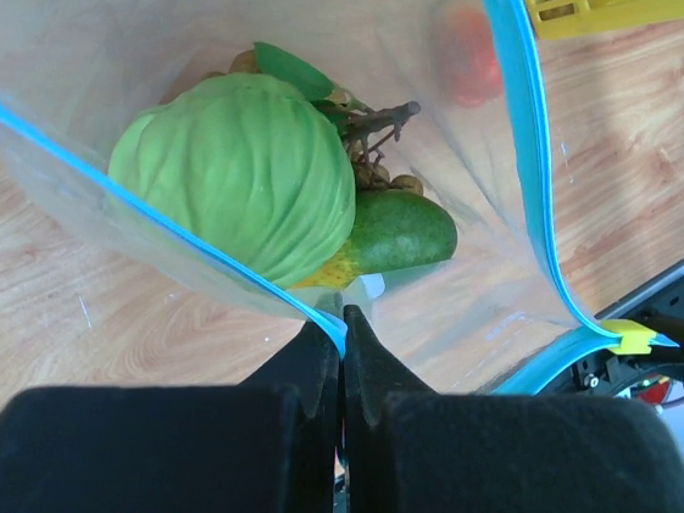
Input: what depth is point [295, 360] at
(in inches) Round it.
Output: 4
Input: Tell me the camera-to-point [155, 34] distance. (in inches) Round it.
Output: 12
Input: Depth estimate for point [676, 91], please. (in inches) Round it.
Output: 20
